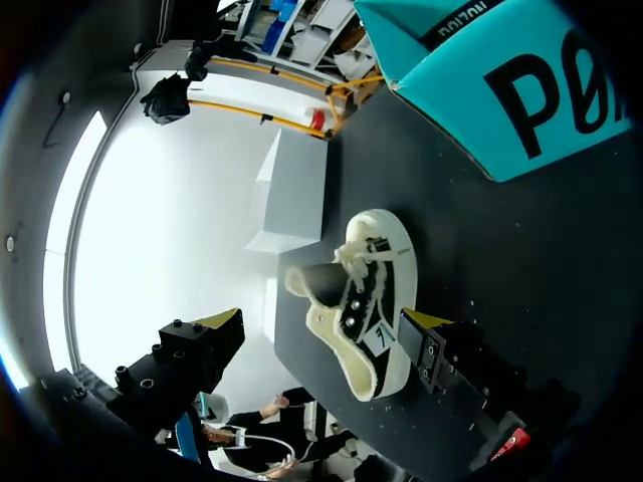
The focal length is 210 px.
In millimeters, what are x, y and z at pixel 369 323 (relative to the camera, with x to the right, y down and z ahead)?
(50, 92, 214)

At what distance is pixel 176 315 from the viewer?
124.9 cm

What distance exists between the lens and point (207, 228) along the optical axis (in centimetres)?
143.2

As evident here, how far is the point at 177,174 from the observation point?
134.8 cm

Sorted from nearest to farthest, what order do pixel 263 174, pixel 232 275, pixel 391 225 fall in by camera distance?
pixel 391 225 → pixel 263 174 → pixel 232 275

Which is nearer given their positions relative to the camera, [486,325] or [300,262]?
[486,325]

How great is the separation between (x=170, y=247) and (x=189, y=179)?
21.69 inches

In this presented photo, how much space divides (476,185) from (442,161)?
0.061 metres

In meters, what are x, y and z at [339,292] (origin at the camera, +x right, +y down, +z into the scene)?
(0.017, 0.056, 0.217)

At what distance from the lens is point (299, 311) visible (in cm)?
56.3

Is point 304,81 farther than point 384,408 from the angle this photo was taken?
Yes

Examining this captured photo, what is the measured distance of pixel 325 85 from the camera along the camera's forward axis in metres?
1.638

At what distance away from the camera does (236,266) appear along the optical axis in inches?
58.88

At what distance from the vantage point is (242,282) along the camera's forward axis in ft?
4.925

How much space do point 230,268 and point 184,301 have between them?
1.512 ft

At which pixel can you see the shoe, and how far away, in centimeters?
[370, 301], 22.0 centimeters

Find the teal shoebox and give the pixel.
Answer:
(482,90)

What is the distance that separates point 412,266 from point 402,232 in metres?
0.045

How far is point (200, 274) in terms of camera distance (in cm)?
137.2
